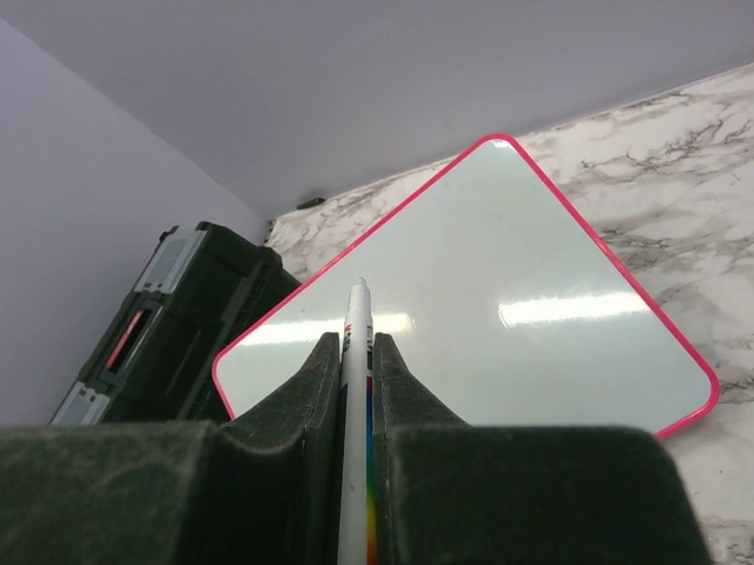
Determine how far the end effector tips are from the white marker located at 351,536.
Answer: About 7.0 centimetres.
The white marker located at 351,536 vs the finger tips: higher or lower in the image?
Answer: Lower.
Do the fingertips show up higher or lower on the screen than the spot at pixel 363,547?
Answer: Higher.
